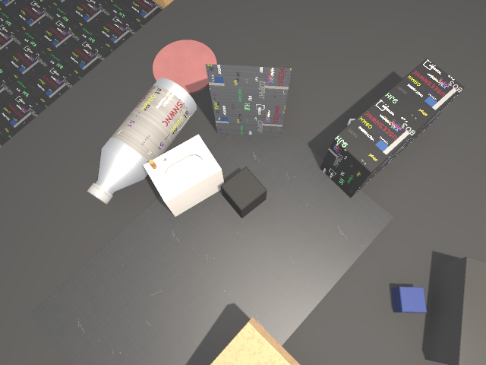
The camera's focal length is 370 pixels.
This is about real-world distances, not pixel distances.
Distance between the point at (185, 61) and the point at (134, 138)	186 mm
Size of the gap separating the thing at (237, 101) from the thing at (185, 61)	14 mm
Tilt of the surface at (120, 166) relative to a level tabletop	39 deg
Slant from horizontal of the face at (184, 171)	0 deg
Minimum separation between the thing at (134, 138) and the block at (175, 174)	7 mm
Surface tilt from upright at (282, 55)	90 deg
